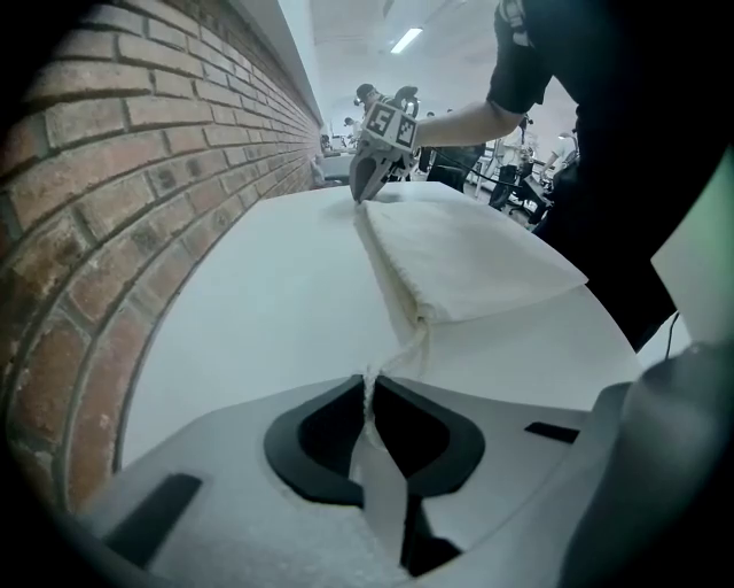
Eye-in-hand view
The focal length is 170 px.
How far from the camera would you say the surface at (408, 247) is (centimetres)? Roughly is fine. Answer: 20cm.
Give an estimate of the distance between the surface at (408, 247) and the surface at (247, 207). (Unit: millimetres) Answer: 464mm.
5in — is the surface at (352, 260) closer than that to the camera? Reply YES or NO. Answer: NO.
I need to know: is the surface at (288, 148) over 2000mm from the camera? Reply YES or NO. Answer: NO.
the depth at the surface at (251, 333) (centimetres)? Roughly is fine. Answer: 14cm.
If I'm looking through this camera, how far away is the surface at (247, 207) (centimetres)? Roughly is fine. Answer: 40cm.
